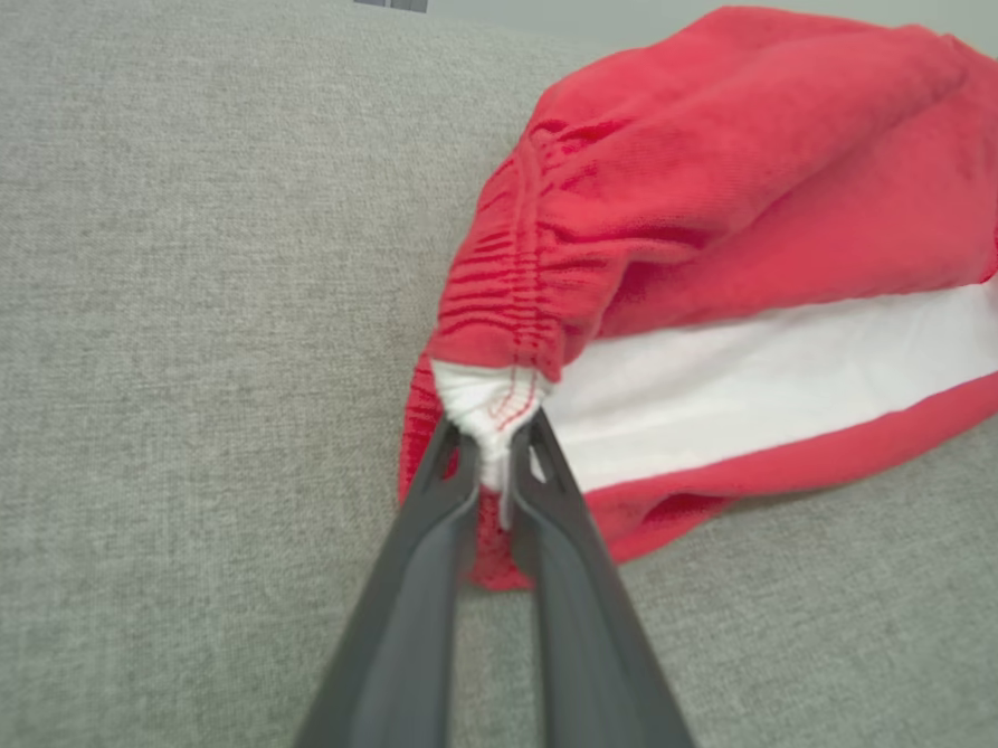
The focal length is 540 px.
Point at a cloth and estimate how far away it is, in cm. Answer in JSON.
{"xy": [707, 158], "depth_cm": 10.8}
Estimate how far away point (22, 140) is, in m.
0.152
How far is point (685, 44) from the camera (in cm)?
16.3
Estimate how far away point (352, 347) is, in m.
0.135
